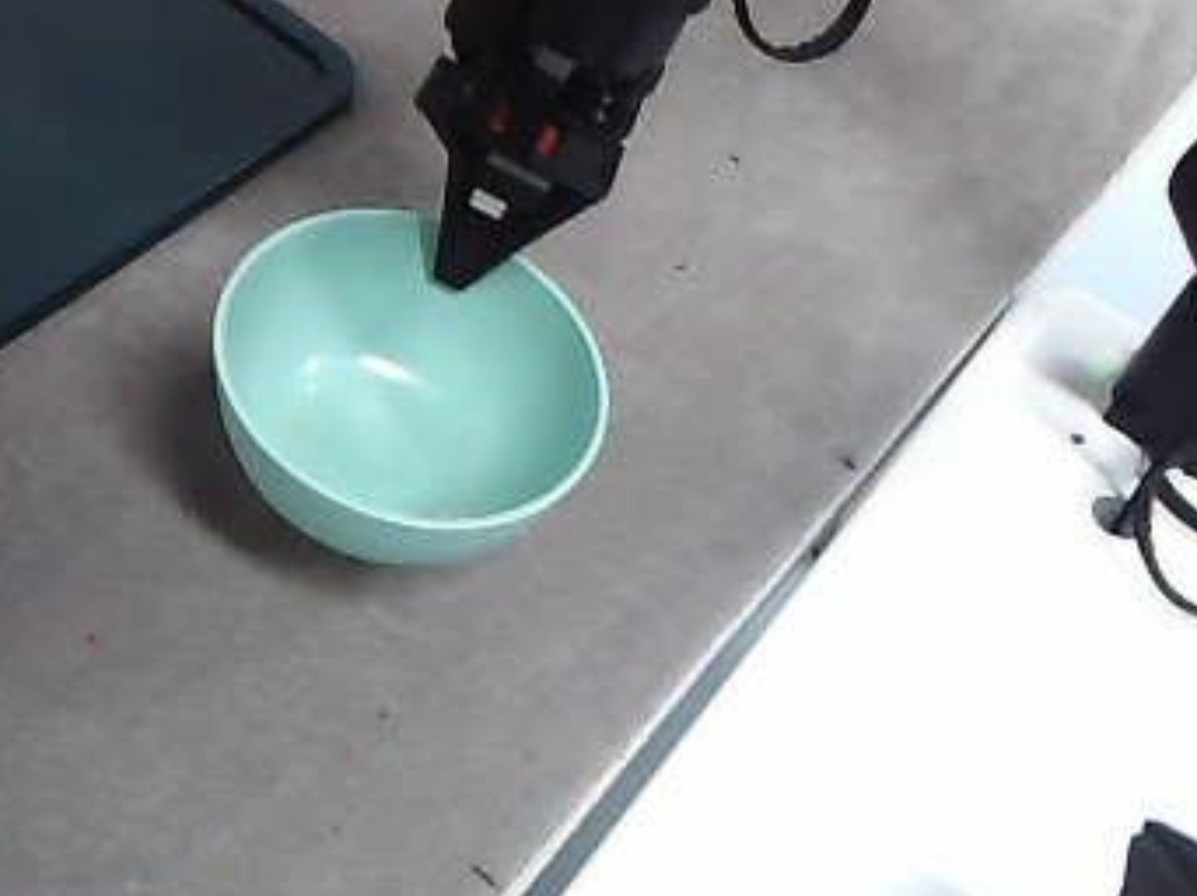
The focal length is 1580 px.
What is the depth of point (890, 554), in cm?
56.8
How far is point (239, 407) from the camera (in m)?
0.476
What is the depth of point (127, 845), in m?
0.452
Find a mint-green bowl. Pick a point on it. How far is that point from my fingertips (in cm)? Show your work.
Where the fingertips would meet: at (554, 874), depth ≈ 12.3 cm
Mint-green bowl: at (411, 418), depth ≈ 54.8 cm
Ahead = object depth − fingertip depth = 54.8 − 12.3 = 42.5 cm
Right of the fingertips ≈ -4.6 cm
Down from the fingertips ≈ -5.6 cm
Total distance = √(ahead² + right² + down²) = √(42.5² + (-4.6)² + (-5.6)²) = 43.1 cm
